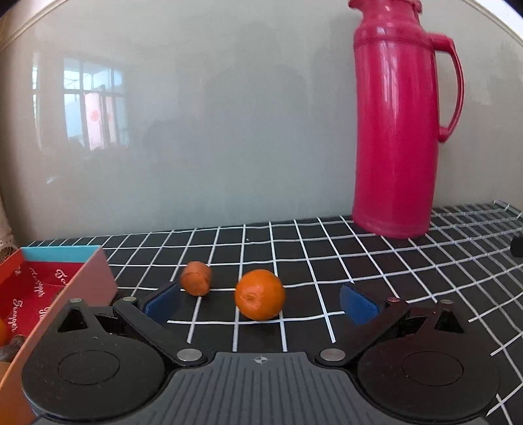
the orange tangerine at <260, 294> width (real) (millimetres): 42
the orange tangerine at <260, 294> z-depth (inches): 7
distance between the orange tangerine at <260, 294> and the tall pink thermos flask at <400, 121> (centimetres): 27
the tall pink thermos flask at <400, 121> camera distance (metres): 0.26
